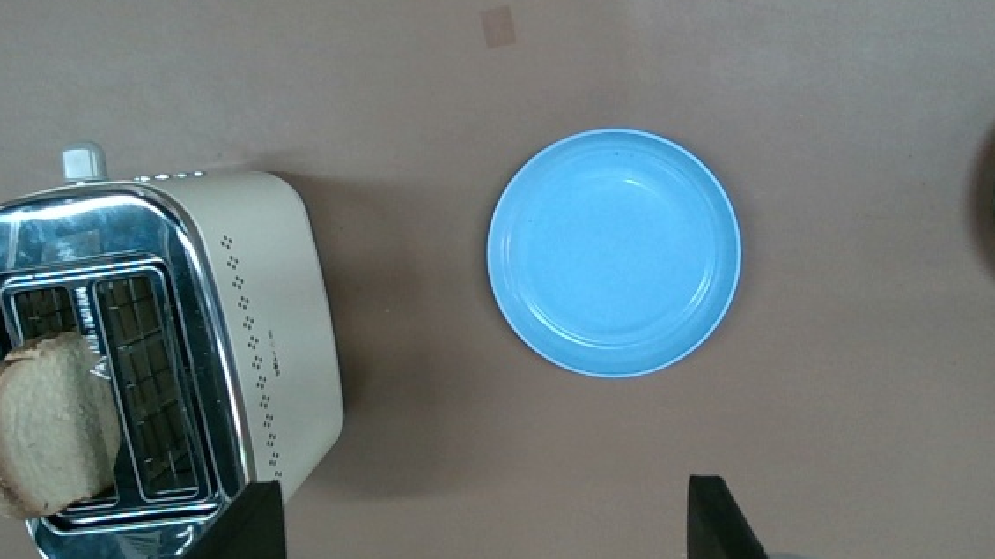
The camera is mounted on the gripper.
Prompt: How far left or right should I steer the arm to line up with the blue plate at pixel 611,231?
Response: Something like 7.2 centimeters to the right.

Prompt: remaining gripper advance to the blue plate at pixel 611,231?
Response: 39.1 centimeters forward.

Prompt: Left or right of the gripper: the toaster at pixel 185,272?
Response: Left, that's it.

Prompt: Looking at the image, is the slice at pixel 41,413 situated on the gripper's left or right?
Response: I'd say left.

